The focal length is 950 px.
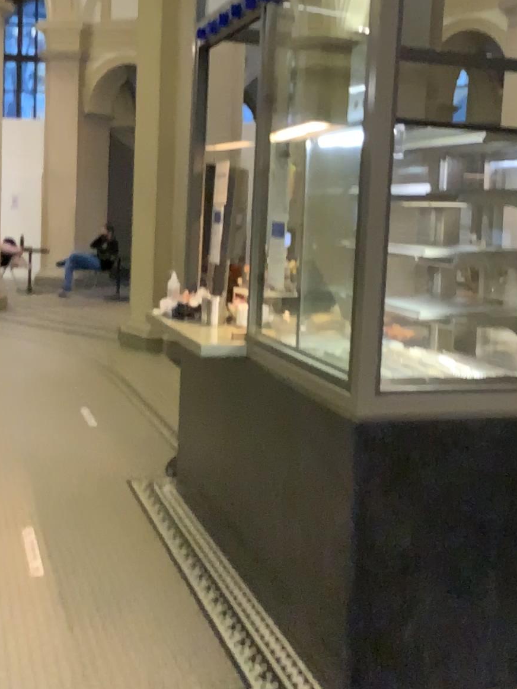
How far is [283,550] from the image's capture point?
3558 millimetres

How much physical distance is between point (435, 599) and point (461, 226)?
148cm

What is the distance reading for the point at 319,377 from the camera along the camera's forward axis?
10.6 feet

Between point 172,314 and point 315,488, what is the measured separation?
4.57 ft

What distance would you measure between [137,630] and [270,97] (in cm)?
215

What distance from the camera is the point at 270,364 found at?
11.7ft

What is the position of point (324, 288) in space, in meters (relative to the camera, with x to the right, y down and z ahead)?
(0.30, -0.26, 4.33)

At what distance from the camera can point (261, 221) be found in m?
3.96

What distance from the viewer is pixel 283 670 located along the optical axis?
3.25 m

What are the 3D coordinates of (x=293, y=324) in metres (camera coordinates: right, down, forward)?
(0.14, -0.09, 3.95)

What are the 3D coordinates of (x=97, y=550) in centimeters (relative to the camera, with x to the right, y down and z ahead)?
(-71, 90, 427)

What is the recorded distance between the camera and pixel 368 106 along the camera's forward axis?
284 centimetres

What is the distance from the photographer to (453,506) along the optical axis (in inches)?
122

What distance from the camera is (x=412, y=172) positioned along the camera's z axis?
12.5 feet

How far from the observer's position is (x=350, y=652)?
10.1ft
